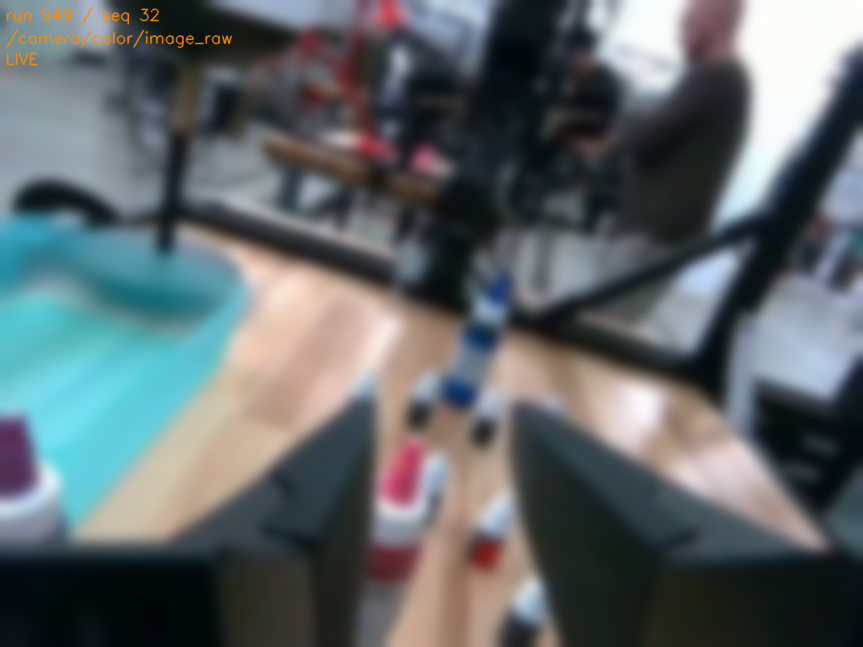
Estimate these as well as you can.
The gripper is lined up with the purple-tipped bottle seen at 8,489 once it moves 13cm left and 5cm down.
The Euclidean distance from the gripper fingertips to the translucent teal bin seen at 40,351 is 41cm.
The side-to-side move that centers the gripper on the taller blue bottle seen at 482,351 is 6cm right.
